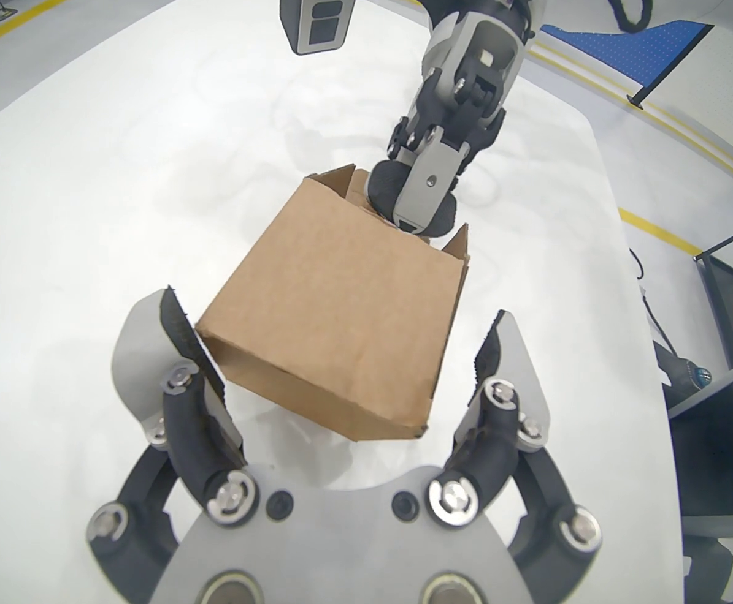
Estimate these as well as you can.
Guess how far the point at (139, 159) is from the lens. Close to 19.1 cm.
Estimate the distance from the camera to the point at (84, 125). It's roughly 18.9 cm from the lens.
Tell me the distance between the point at (84, 125) and the point at (360, 65). Straight line: 28.8 cm.
